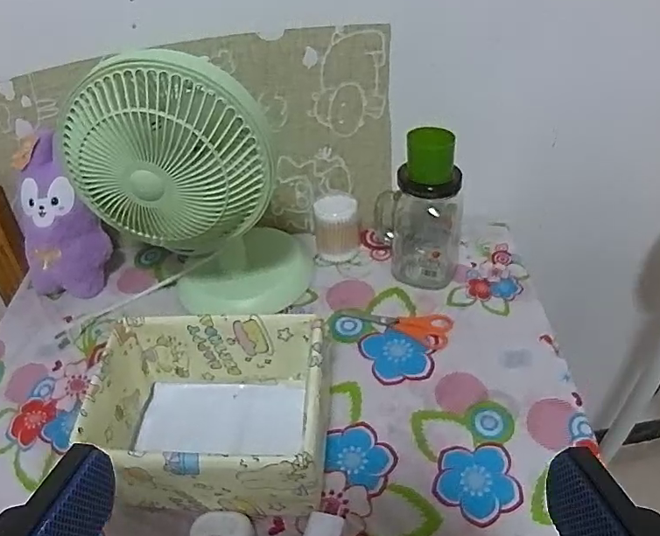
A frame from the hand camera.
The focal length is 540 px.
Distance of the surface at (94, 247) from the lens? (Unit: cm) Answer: It's roughly 65.7 cm from the lens.
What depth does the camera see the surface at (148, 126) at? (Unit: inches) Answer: The camera is 16.6 in from the surface at (148, 126).
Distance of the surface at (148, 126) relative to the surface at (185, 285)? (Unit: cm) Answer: Around 28.4 cm, point to point.
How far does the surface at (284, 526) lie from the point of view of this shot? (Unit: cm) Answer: It's 41.8 cm away.
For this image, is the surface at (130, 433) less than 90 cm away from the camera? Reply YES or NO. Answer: YES
